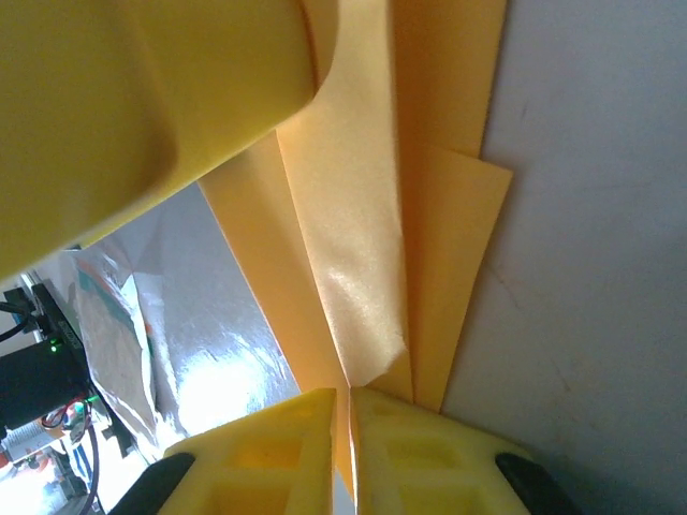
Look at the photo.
Input: Tell me how much more distant the spot at (141,392) is than the paper at (365,236).
A) 15.3 cm B) 9.9 cm
Output: A)
Input: Tell me how much more distant the spot at (163,221) is than the spot at (537,308).
A) 18.0 cm B) 8.5 cm C) 4.0 cm
Output: B)
Input: Tell me how much more distant the spot at (361,367) is than the spot at (326,74).
A) 4.4 cm B) 2.2 cm
Output: B)
